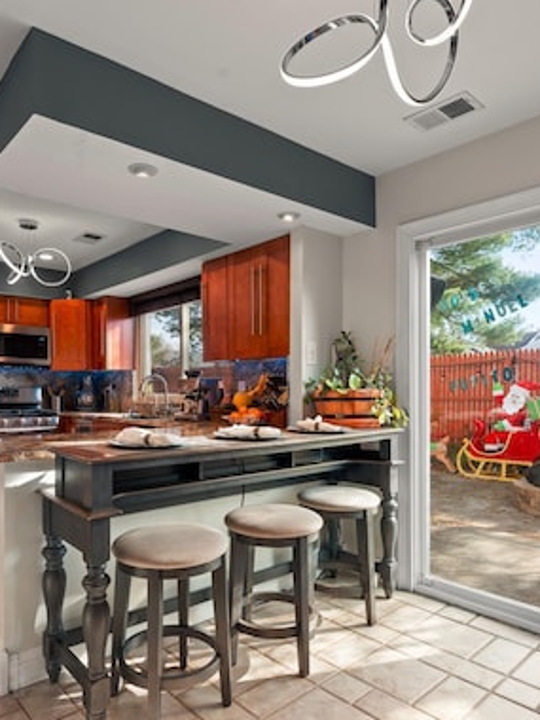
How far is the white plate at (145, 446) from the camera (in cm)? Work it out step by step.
Opposite edges: (109, 445), (181, 446)
Real span ≈ 27.7 cm
Span in the image = √((181 - 109)² + (446 - 445)²) = 72 px
Focal length ≈ 510 px
Distance = focal length · real span / span in the image = 510 · 27.7 / 72 = 196.2 cm
